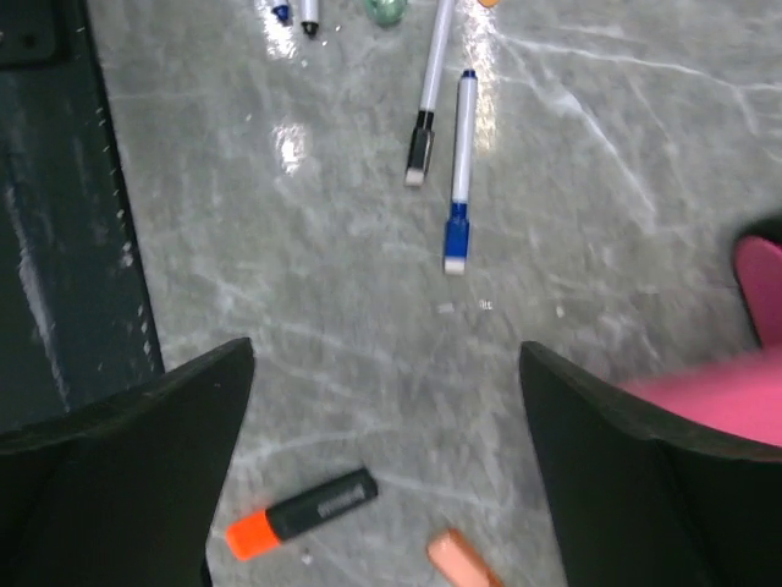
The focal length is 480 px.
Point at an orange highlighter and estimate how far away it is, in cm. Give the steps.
Pixel: (251, 537)
Opposite edges: (230, 546), (373, 479)
Size in pixels = √((373 - 230)² + (546 - 479)²) = 158 px
Real size ≈ 10.9 cm
Distance = focal length · real size / size in pixels = 480 · 10.9 / 158 = 33.1 cm
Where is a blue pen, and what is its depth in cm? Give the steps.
Pixel: (457, 226)
Opposite edges: (454, 274), (466, 69)
Size in pixels = √((466 - 454)² + (274 - 69)²) = 205 px
Real size ≈ 11.4 cm
Distance = focal length · real size / size in pixels = 480 · 11.4 / 205 = 26.7 cm
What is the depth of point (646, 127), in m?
0.270
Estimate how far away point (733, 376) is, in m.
0.165
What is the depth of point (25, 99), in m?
0.277
